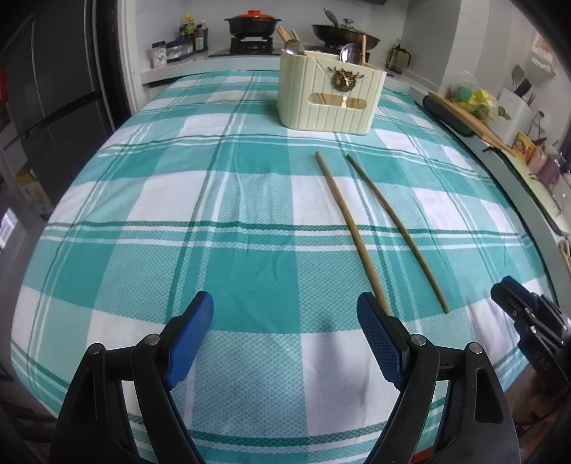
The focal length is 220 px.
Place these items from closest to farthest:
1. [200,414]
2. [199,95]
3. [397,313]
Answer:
[200,414] → [397,313] → [199,95]

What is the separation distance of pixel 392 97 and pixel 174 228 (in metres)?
0.763

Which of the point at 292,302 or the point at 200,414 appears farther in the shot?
the point at 292,302

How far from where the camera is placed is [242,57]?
55.1cm

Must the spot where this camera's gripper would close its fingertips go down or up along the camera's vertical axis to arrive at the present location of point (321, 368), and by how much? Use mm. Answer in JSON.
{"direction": "down", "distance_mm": 53}

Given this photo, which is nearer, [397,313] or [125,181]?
[397,313]

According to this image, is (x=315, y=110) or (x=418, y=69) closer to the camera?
(x=315, y=110)

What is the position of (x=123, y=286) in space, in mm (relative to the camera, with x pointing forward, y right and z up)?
(147, -136, -42)

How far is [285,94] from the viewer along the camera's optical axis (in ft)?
0.950

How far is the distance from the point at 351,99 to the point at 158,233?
0.322 meters

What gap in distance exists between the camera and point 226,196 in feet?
0.717

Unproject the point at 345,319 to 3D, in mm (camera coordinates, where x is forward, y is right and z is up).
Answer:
(150, 46, -61)

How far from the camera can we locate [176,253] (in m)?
0.173

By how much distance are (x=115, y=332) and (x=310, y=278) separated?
16.5cm

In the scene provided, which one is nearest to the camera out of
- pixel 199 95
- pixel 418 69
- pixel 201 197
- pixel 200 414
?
pixel 200 414

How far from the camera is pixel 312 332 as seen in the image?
143mm

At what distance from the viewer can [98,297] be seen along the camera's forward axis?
136 mm

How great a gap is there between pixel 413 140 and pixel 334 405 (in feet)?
1.525

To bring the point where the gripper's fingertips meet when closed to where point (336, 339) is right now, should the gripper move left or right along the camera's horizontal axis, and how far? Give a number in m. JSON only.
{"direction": "right", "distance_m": 0.037}

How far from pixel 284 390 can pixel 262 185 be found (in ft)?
0.636

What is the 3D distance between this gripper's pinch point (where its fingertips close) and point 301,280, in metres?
0.041

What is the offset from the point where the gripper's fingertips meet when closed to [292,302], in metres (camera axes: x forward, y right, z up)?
(0.026, 0.007, -0.014)

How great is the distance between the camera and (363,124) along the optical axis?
1.050 feet

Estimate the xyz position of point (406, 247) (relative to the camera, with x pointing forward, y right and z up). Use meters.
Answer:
(0.198, 0.123, -0.011)

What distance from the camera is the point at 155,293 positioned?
14.8 cm

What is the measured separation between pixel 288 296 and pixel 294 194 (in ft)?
0.364

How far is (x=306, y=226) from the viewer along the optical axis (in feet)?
0.667
